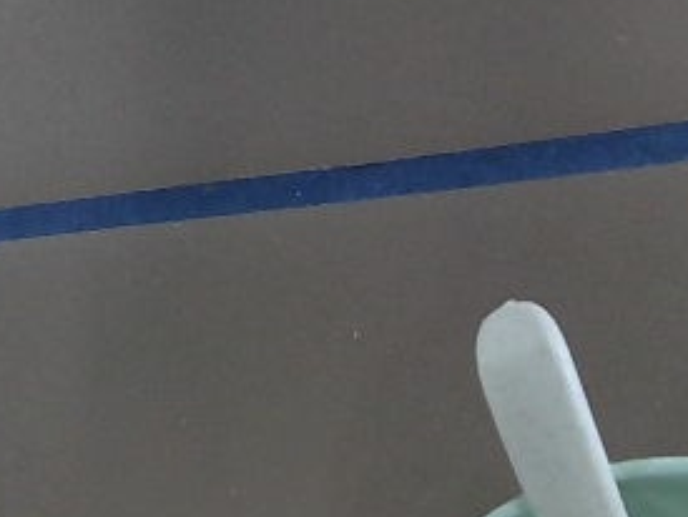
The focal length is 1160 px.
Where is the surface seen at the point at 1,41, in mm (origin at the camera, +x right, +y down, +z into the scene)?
(-104, -66, 362)

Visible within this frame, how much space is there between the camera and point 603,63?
284mm

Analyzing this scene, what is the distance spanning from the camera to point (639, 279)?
10.70 inches

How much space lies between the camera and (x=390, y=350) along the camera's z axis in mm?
294

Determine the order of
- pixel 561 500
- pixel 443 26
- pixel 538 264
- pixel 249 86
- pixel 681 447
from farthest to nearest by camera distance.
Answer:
pixel 249 86 → pixel 443 26 → pixel 538 264 → pixel 681 447 → pixel 561 500

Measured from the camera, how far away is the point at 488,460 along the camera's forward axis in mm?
279

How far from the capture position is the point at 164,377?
0.319 m

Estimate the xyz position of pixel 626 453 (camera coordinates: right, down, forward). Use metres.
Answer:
(0.066, 0.045, 0.266)

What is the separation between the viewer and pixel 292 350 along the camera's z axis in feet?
1.001

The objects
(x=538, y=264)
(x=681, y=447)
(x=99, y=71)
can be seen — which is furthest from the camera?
(x=99, y=71)

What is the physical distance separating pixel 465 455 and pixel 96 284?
11.9 centimetres

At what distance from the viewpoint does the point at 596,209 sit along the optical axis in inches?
10.97

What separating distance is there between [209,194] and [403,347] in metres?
0.072

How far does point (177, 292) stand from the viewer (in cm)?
32.2

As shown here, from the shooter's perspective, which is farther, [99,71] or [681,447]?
[99,71]

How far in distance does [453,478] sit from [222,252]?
8.9cm

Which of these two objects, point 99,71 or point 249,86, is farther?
point 99,71

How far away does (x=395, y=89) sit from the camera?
306 millimetres

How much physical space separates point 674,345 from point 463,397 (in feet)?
0.173

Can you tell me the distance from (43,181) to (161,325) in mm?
61

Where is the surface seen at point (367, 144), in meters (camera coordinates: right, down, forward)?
(0.006, -0.030, 0.306)

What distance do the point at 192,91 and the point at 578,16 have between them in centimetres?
11.1

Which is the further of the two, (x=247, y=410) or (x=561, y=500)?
(x=247, y=410)
